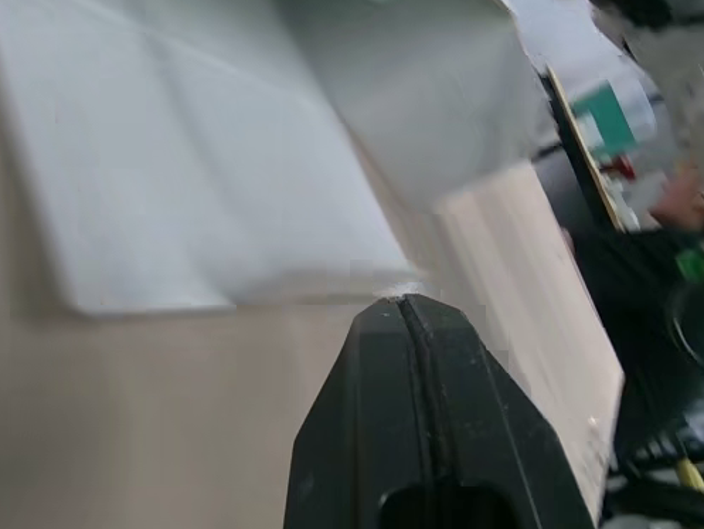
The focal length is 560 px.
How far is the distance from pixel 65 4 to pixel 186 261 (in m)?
0.070

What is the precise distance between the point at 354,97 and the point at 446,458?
0.230m

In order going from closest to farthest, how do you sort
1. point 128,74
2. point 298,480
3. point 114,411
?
point 298,480, point 114,411, point 128,74

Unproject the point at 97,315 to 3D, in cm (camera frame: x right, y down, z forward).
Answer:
(-5.1, 1.0, 11.4)

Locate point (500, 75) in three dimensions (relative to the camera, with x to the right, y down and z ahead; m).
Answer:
(0.067, -0.084, 0.249)

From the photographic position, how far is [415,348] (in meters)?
0.076

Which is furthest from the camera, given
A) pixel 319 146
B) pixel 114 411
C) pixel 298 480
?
pixel 319 146

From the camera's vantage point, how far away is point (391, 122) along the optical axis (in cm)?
27.2

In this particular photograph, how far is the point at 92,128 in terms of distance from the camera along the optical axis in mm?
133

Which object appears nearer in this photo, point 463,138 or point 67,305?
point 67,305

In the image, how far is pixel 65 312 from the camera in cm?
10.9

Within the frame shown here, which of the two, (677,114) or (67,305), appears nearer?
(67,305)

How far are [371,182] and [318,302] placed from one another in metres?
0.103

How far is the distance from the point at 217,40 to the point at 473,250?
0.221 m

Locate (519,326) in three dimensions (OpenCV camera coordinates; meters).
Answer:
(0.114, 0.042, 0.374)

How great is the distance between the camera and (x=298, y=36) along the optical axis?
0.847 ft

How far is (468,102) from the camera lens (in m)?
0.261

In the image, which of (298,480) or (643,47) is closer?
(298,480)

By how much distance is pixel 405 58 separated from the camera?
25.4 centimetres

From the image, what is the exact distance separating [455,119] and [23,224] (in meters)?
0.204

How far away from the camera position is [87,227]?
0.120 metres

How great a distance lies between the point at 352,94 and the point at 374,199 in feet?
0.166

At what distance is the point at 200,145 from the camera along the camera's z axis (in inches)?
6.47
